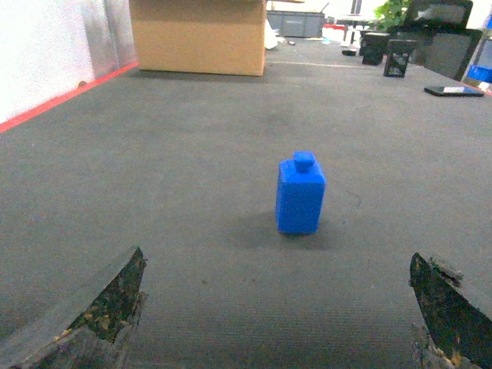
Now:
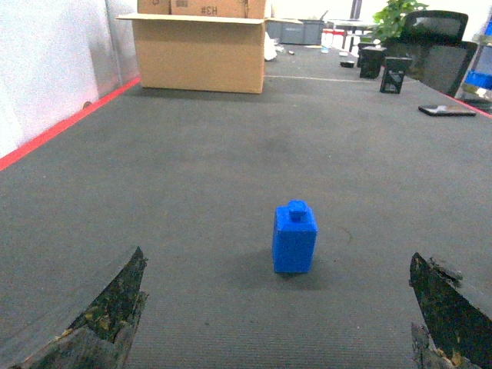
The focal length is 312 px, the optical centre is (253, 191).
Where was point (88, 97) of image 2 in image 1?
[83, 77]
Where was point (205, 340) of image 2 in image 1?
[202, 298]
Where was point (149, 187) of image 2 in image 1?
[144, 155]
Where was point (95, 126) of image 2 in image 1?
[90, 102]
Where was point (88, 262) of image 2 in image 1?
[76, 222]
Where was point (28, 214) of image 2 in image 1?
[13, 178]
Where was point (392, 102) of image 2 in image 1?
[397, 84]
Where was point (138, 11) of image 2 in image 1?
out of view
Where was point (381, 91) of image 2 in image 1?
[385, 75]
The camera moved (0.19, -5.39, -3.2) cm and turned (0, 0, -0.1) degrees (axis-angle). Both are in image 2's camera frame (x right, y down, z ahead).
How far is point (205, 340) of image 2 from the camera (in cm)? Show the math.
Same point in image 1: (202, 298)
Lens distortion: small
Corrected for the turn = (202, 298) rotated by (0, 0, 0.1) degrees = (202, 298)
Disparity in y = 298 − 340 = -42 px
Pixels from centre = 298 − 191 = 107 px
Depth = (focal length × move down − pixels from centre × move ahead) / disparity = (312 × (-5.39) − 107 × (-3.2)) / (-42) = (-1681.68 − (-342.4)) / (-42) = -1339.28 / (-42) = 31.9 cm
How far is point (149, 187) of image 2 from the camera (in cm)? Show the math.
Same point in image 1: (144, 155)
Lens distortion: small
Corrected for the turn = (144, 155) rotated by (0, 0, 0.1) degrees = (144, 155)
Disparity in y = 155 − 187 = -32 px
Pixels from centre = 155 − 191 = -36 px
Depth = (focal length × move down − pixels from centre × move ahead) / disparity = (312 × (-5.39) − (-36) × (-3.2)) / (-32) = (-1681.68 − 115.2) / (-32) = -1796.88 / (-32) = 56.2 cm
